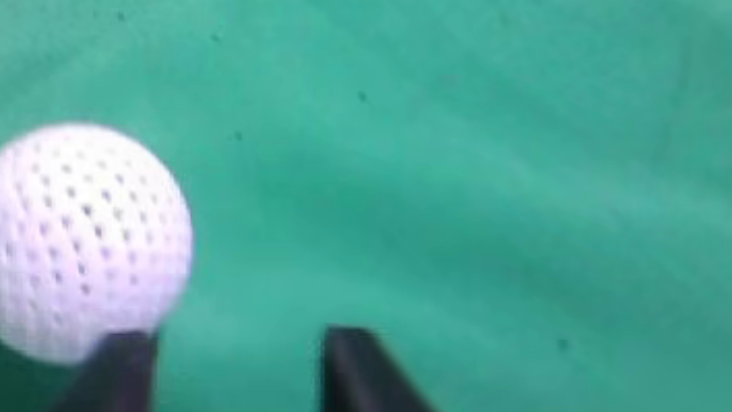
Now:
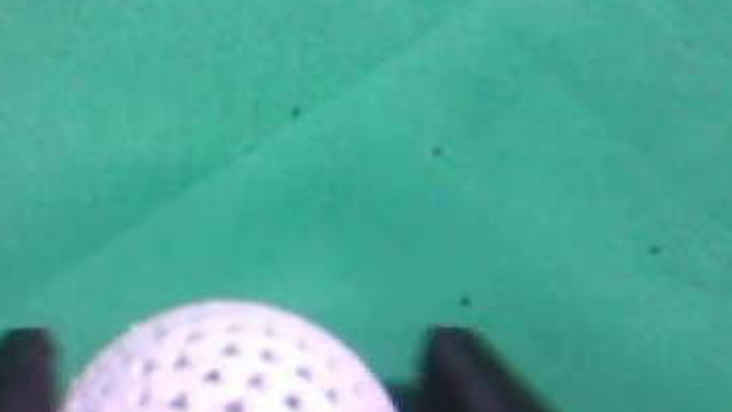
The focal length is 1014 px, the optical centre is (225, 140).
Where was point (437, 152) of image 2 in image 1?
[215, 38]
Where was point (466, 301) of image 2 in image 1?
[239, 136]
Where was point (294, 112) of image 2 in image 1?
[120, 17]
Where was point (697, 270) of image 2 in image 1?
[390, 107]
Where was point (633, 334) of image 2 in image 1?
[350, 151]
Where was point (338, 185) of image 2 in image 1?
[151, 63]
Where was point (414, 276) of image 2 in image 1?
[205, 120]
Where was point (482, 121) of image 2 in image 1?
[244, 17]
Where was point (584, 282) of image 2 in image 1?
[316, 119]
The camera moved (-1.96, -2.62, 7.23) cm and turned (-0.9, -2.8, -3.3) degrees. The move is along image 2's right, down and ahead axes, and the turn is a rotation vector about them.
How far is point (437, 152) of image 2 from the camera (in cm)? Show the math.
In image 1: (215, 38)
Lens distortion: small
Corrected for the turn = (215, 38) rotated by (0.9, 2.8, 3.3) degrees = (271, 23)
Shift in x = 271 − 437 = -166 px
Pixels from centre = 271 − 225 = 46 px
Depth = (focal length × move right − pixels from centre × move ahead) / shift = (1014 × (-1.96) − 46 × 7.23) / (-166) = (-1987.44 − 332.58) / (-166) = -2320.02 / (-166) = 14.0 cm
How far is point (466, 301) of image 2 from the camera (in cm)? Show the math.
In image 1: (239, 136)
Lens distortion: small
Corrected for the turn = (239, 136) rotated by (0.9, 2.8, 3.3) degrees = (289, 122)
Shift in y = 122 − 301 = -179 px
Pixels from centre = 122 − 140 = -18 px
Depth = (focal length × move down − pixels from centre × move ahead) / shift = (1014 × (-2.62) − (-18) × 7.23) / (-179) = (-2656.68 − (-130.14)) / (-179) = -2526.54 / (-179) = 14.1 cm
